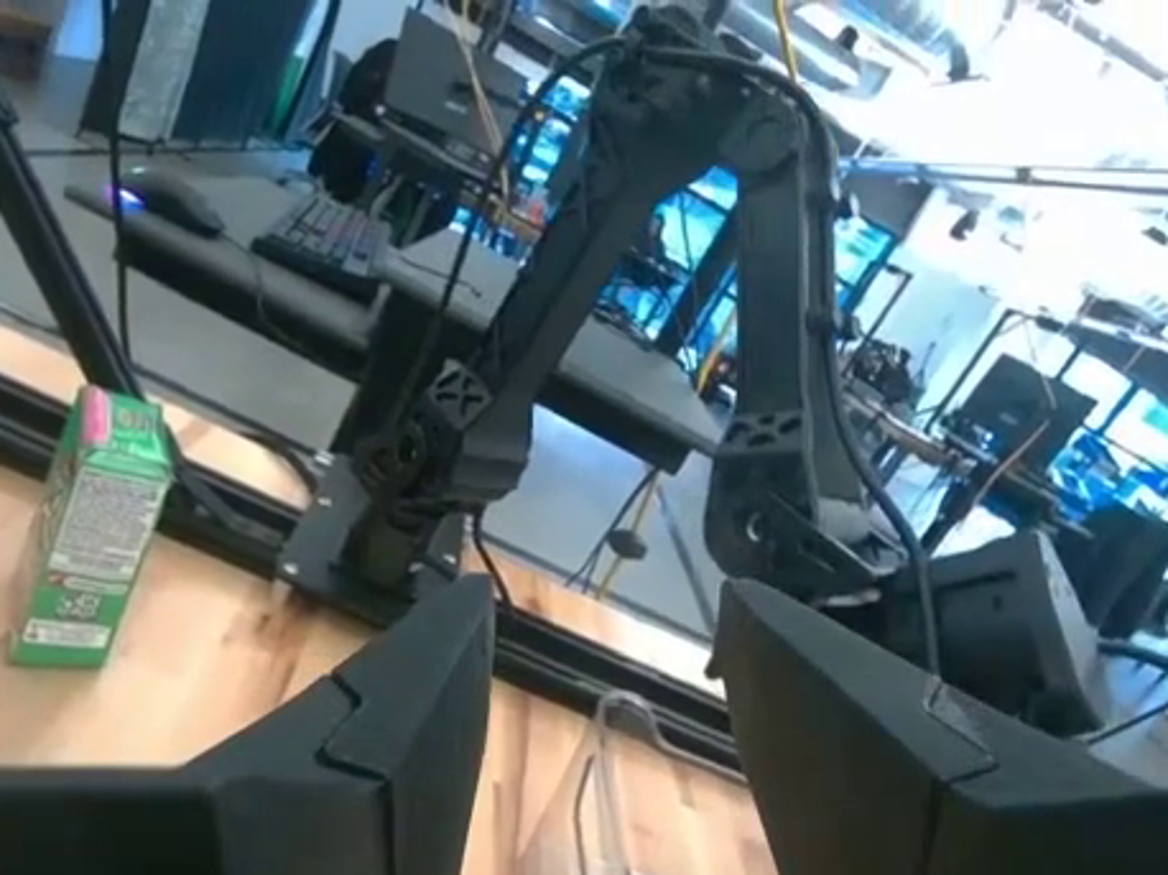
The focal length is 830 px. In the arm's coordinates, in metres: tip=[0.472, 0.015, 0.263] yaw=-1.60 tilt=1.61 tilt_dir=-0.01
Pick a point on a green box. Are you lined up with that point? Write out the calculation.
Green box: pixel (108, 483)
Spot straight below the gripper: below the image
Gap right in the image: about -0.147 m
Gap up in the image: about 0.248 m
Image right, in the arm's axes = (cos(yaw), sin(yaw)) = (cos(-1.60), sin(-1.60)) = (-0.029, -1.000)
Image up, in the arm's axes = (-sin(yaw), cos(yaw)) = (1.000, -0.029)
Move = gap right * image right + gap up * image up = -0.147 * (-0.029, -1.000) + 0.248 * (1.000, -0.029) = (0.252, 0.140) m
New position = tip + move = (0.472, 0.015) + (0.252, 0.140) = (0.724, 0.155) m
Length of the move = sqrt(0.252^2 + 0.140^2) = 0.288 m
Lined up (within 0.02 m)? 0.288 >= 0.02, so no
